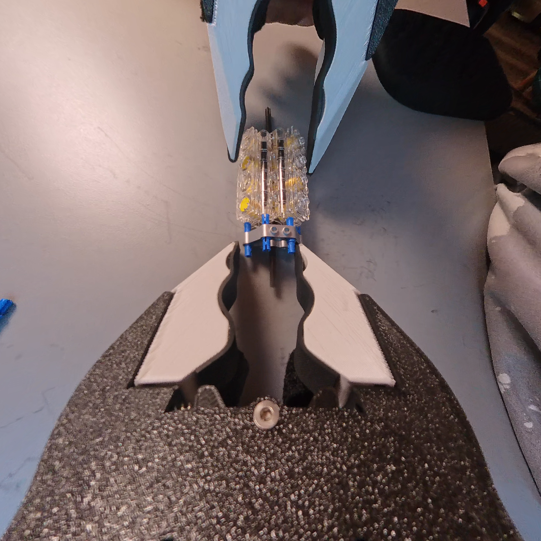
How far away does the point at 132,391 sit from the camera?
0.198 feet

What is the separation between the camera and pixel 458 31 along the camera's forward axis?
26.9 cm

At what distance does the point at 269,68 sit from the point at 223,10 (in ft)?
0.372

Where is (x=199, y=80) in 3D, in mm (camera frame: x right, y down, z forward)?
(-58, -155, 185)

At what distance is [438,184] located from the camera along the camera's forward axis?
0.741 feet

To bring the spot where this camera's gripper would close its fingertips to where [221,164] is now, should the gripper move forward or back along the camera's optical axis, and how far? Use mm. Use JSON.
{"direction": "forward", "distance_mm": 19}

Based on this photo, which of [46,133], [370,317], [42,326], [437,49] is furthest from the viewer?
[437,49]

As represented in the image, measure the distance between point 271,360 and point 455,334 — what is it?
6.16 inches

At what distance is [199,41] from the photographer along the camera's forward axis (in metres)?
0.195

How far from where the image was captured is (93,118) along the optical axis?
0.509 feet

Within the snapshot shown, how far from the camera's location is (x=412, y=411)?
57 mm

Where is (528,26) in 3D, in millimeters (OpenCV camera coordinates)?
(2164, -2043, 1904)

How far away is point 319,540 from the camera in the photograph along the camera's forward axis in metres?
0.037

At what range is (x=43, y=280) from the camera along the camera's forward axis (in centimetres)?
12.6

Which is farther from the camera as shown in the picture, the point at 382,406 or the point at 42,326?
the point at 42,326

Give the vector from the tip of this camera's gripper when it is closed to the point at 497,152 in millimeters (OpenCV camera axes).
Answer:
(296, -139, 143)

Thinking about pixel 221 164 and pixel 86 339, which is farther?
pixel 221 164

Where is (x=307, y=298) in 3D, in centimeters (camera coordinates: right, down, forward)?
(1.7, 1.3, 10.2)

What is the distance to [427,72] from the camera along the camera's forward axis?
0.775ft

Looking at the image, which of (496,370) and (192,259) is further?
(496,370)

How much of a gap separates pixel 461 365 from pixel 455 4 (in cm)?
49.1

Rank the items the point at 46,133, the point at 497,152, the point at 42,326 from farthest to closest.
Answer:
1. the point at 497,152
2. the point at 46,133
3. the point at 42,326

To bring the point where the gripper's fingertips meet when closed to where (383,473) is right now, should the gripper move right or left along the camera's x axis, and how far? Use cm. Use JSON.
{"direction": "right", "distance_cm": 2.2}

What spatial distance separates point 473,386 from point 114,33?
391 millimetres

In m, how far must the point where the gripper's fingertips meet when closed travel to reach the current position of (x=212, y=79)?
0.157

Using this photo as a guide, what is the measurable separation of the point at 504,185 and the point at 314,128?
228mm

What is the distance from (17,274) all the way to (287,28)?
0.307 metres
